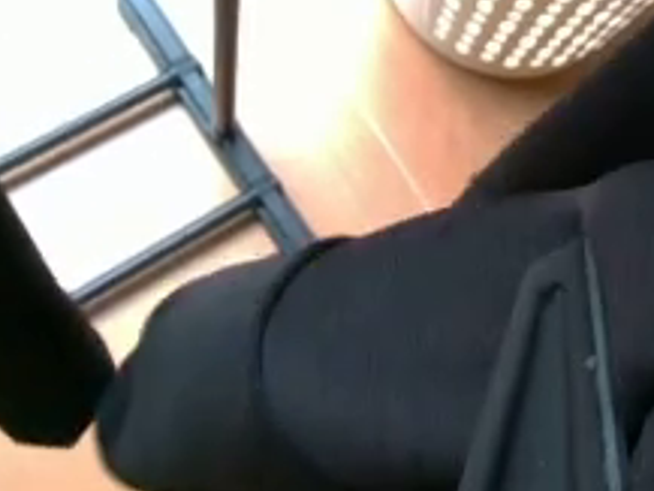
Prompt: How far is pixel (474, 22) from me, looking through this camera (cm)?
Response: 107.6 centimeters.

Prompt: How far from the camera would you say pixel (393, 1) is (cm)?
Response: 121.9 centimeters.

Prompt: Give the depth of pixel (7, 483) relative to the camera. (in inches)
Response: 41.7 inches.

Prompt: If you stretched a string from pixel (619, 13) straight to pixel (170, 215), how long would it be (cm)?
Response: 53.9 centimeters.

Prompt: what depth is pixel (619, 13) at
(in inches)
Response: 41.4 inches.

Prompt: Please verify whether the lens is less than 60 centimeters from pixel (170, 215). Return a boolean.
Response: False

